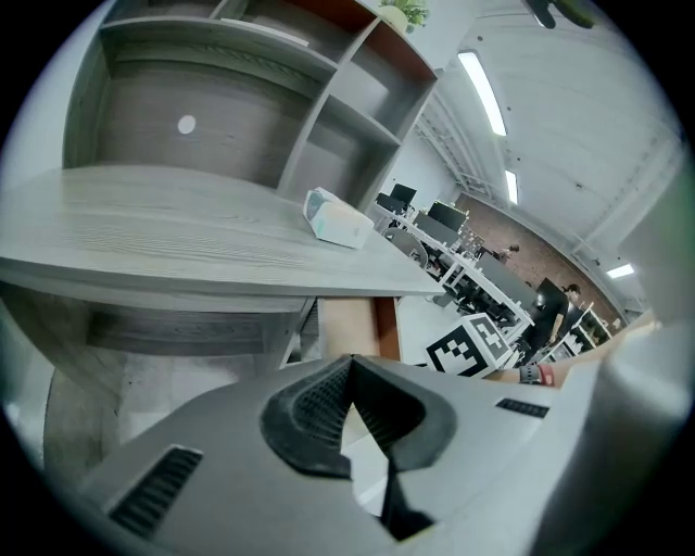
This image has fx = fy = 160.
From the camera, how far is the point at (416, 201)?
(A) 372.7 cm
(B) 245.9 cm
(A)

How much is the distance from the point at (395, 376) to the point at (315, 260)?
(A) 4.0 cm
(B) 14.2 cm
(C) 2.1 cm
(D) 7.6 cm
(B)

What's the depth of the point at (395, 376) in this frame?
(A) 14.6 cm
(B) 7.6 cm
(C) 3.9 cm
(B)

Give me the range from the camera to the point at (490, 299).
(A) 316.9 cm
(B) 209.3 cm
(B)

